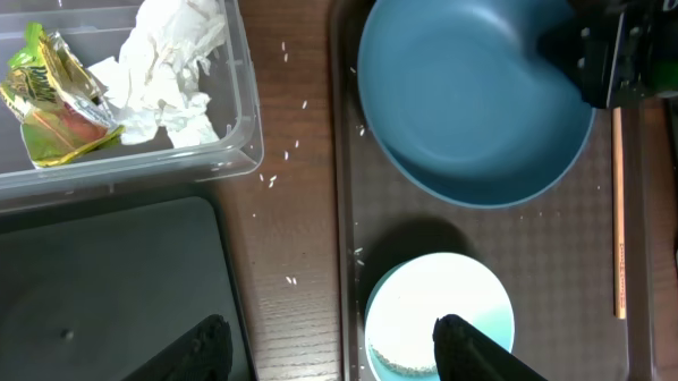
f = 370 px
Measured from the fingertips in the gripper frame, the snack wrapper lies 0.194 meters to the left, 0.032 meters up and 0.189 meters forward.
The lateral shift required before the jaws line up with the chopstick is 0.281 meters to the right.
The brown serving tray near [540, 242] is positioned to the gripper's right.
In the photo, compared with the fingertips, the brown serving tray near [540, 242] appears higher.
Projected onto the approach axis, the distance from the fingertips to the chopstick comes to 0.264 meters.
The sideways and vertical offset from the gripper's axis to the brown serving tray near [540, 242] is 0.196 meters to the right and 0.110 meters down.
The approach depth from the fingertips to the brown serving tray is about 0.222 meters.
